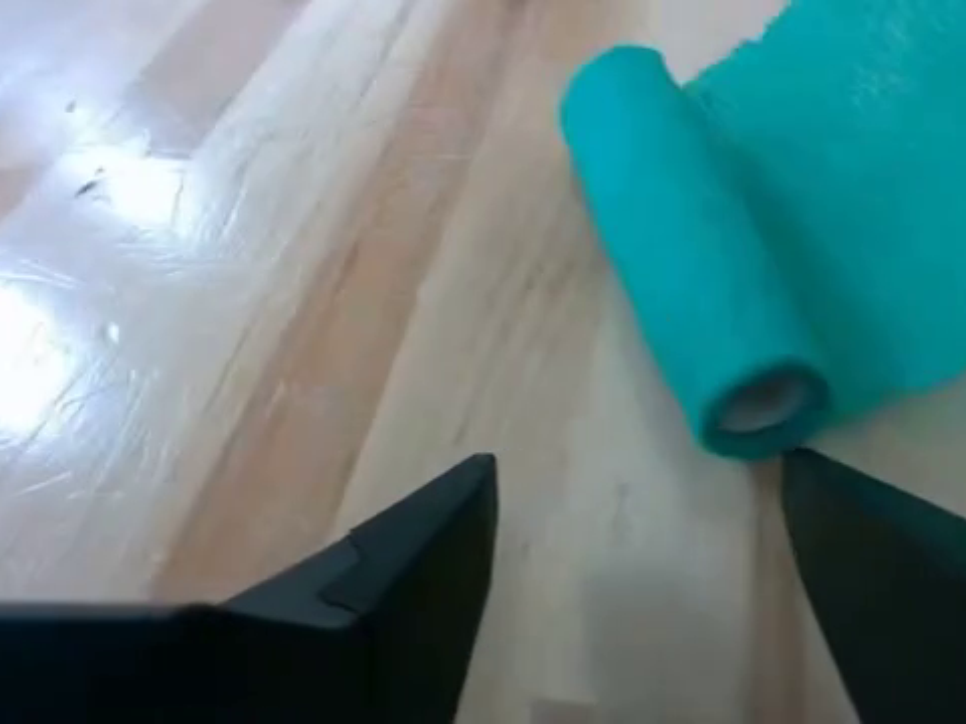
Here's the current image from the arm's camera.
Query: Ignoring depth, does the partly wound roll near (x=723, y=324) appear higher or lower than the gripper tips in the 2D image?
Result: Higher.
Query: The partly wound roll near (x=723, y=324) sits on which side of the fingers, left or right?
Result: Right.
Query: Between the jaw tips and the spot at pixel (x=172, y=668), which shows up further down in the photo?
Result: The spot at pixel (x=172, y=668).
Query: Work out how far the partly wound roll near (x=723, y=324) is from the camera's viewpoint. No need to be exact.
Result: 11 cm.
